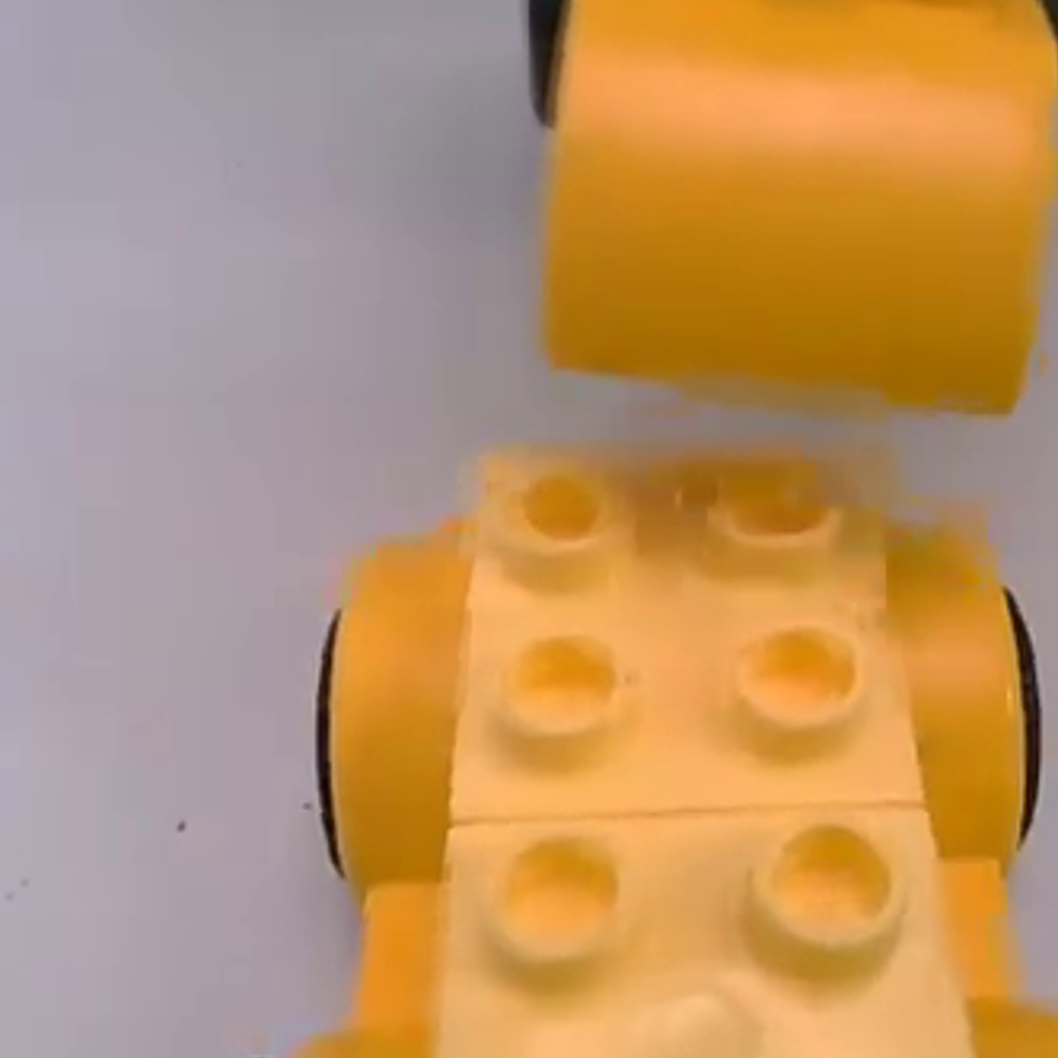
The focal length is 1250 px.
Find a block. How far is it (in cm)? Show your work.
Pixel: (795, 215)
Edge pixels: (546, 154), (1056, 154)
Span in pixels = 1056 - 546 = 510 px
True span ~ 3.3 cm
Depth = focal length * true span / span in pixels = 1250 * 3.3 / 510 = 8.1 cm
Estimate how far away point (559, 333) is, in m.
0.08
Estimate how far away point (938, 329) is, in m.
0.08
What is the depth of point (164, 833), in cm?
12.7
